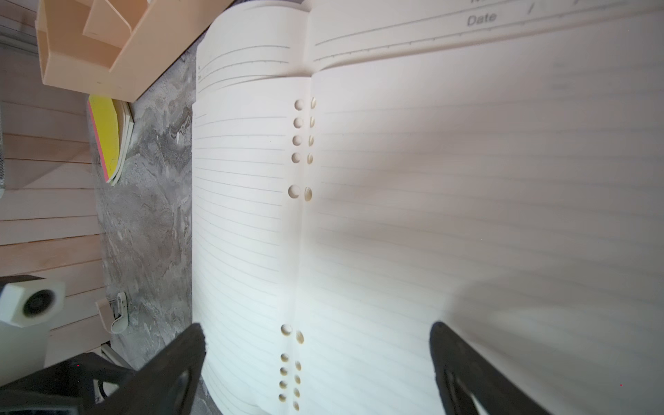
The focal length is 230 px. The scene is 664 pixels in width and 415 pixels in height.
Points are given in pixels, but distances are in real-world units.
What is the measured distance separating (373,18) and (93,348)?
2.926 ft

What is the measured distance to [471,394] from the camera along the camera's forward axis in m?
0.073

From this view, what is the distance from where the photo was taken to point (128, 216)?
0.422m

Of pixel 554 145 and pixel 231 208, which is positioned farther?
pixel 231 208

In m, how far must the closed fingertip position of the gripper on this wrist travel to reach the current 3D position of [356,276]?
0.047

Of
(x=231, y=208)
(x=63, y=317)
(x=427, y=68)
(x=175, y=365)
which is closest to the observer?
(x=175, y=365)

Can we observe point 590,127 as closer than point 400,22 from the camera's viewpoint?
Yes

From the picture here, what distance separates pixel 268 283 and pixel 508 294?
13.2 centimetres

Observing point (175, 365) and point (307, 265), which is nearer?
point (175, 365)

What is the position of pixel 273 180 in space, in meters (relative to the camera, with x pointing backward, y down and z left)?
(-0.153, -0.015, 0.030)

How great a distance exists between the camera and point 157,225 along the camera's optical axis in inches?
13.29

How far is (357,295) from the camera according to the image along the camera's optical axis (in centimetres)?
13.6

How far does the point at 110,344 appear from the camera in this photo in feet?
2.020

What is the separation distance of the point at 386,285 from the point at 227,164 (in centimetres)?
13.7

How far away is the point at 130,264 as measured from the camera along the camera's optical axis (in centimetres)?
43.0

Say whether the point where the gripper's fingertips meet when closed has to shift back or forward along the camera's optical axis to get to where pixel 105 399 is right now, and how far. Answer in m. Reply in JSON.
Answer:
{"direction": "back", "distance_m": 0.036}

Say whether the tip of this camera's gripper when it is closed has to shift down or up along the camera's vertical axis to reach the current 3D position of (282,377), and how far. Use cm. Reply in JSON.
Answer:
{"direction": "down", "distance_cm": 6.3}

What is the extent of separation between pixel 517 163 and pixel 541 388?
86 millimetres

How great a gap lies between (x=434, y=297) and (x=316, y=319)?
0.072 metres

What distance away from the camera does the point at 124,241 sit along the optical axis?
1.465 feet

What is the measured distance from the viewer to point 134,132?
0.378m

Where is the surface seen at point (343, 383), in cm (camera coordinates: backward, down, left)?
(-14.0, 10.1, -1.5)

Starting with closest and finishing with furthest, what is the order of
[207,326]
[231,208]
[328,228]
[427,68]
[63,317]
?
[427,68]
[328,228]
[231,208]
[207,326]
[63,317]

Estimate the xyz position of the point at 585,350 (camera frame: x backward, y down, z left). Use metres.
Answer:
(-0.087, 0.051, -0.100)

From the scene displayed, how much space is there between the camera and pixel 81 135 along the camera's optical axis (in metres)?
0.610

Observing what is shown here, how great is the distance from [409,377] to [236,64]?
21.2 cm

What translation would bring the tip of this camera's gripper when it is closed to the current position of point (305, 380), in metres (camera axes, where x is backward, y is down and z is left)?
(-0.059, 0.059, 0.009)
